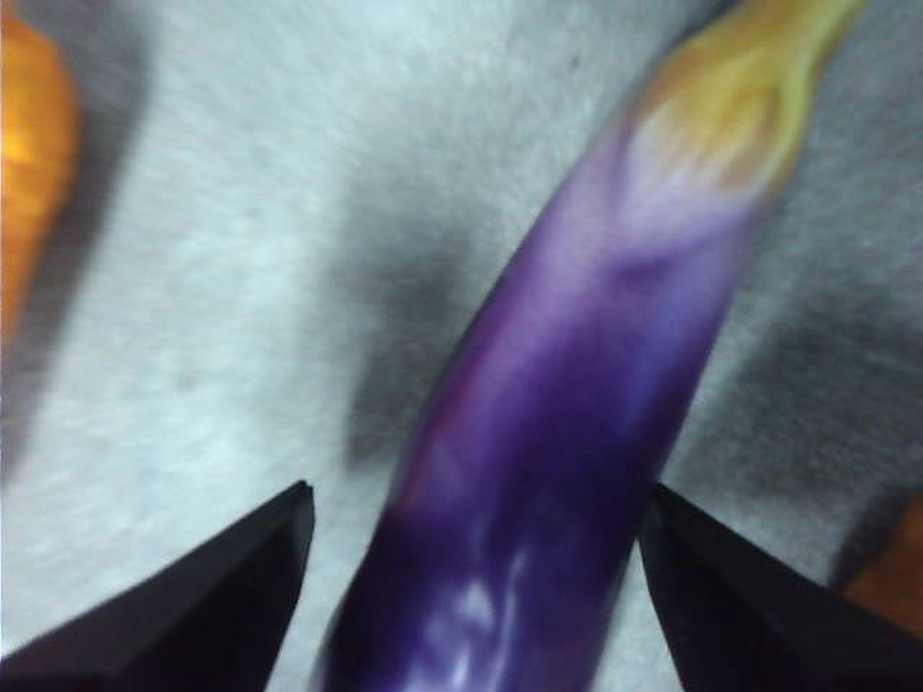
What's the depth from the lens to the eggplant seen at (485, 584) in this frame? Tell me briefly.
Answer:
About 0.092 m from the camera.
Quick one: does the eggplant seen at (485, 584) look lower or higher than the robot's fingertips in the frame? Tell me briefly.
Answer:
The eggplant seen at (485, 584) is lower in the frame.
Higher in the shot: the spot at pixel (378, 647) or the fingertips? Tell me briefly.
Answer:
In the shot, the fingertips appear higher than the spot at pixel (378, 647).
